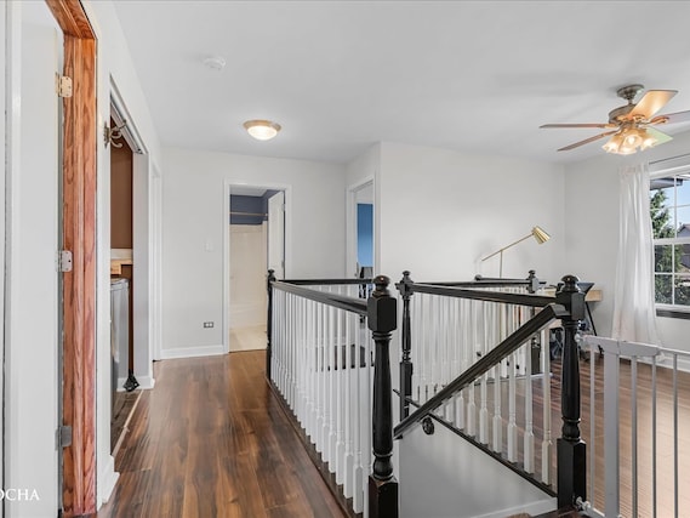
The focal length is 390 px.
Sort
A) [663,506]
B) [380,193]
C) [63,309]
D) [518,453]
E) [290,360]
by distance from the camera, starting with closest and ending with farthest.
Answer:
[63,309], [663,506], [518,453], [290,360], [380,193]

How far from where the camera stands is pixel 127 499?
1.75 meters

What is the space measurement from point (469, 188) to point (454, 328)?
257cm

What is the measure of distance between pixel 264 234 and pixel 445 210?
3207 mm

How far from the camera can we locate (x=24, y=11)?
137 centimetres

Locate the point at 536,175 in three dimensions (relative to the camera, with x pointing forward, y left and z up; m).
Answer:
(5.25, -2.58, 1.13)

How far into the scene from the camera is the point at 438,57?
2.61m

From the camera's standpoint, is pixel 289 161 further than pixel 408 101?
Yes

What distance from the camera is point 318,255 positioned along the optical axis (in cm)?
519

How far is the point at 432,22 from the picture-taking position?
2231 mm

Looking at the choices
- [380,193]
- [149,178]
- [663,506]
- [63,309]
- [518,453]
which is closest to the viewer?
[63,309]

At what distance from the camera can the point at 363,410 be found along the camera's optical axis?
1789mm

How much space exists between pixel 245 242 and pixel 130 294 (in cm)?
357

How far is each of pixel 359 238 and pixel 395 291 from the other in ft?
8.03

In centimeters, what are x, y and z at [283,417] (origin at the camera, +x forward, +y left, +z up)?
(267, 42, -109)

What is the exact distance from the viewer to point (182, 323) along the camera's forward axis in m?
4.52

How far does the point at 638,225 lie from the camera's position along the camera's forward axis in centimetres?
440

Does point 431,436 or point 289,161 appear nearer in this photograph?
point 431,436

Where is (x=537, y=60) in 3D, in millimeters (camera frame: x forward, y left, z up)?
(2637, -1303, 1345)

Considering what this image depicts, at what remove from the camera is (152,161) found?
3542mm

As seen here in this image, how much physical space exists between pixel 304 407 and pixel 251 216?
4851 millimetres

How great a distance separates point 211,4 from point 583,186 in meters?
4.93

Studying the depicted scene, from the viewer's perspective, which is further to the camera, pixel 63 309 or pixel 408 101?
pixel 408 101
